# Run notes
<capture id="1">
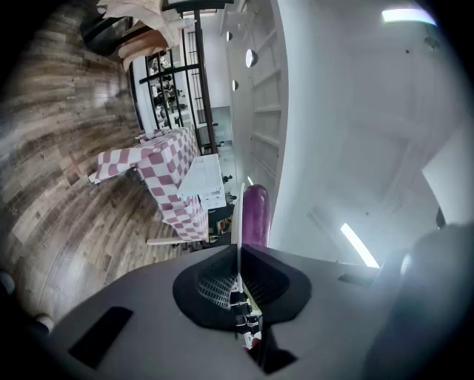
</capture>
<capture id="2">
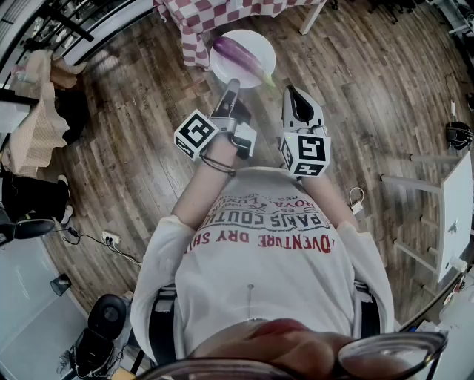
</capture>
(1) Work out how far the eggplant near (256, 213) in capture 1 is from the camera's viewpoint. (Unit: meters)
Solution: Approx. 0.15 m.
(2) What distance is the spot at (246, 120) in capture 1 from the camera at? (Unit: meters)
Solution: Approx. 5.64 m.
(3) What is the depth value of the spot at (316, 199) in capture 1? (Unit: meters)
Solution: Approx. 2.76 m.
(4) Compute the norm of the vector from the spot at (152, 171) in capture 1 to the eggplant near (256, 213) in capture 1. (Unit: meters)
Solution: Approx. 0.65 m.
